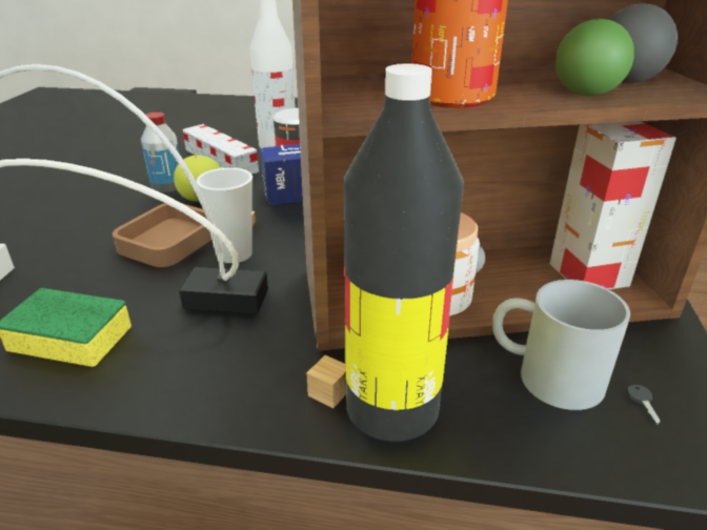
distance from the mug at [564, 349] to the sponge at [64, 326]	49.3 cm
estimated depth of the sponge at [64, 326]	58.7 cm
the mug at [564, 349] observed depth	50.8 cm
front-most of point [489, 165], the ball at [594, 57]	The ball at [594, 57]
